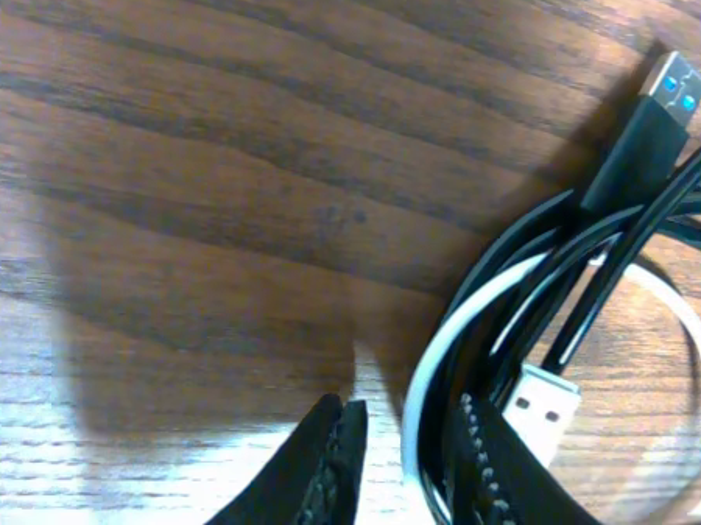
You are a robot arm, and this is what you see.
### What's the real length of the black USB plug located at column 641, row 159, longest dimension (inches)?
It's 1.4 in long.

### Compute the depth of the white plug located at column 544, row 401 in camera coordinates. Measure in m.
That's 0.098 m.

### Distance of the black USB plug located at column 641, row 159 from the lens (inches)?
About 4.1 in.

